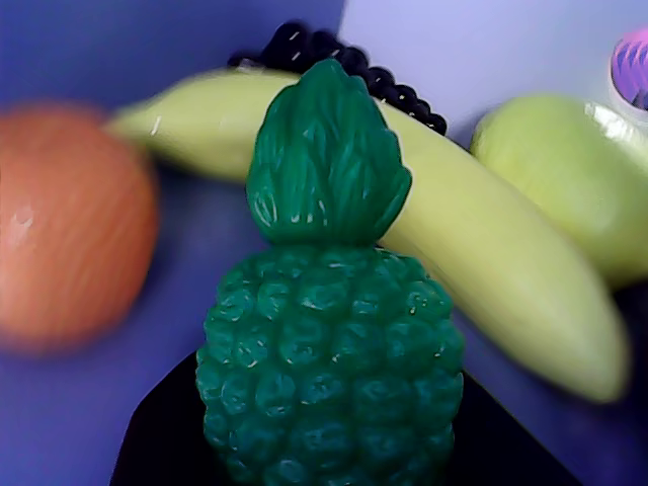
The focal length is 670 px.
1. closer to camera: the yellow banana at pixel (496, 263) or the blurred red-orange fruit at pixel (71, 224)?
the blurred red-orange fruit
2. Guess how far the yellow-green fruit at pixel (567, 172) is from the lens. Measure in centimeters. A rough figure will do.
19 cm
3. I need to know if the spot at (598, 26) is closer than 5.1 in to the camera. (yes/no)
no
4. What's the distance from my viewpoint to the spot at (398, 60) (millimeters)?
270 mm
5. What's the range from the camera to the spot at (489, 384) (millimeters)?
166 mm
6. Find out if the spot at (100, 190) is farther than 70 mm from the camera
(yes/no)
yes
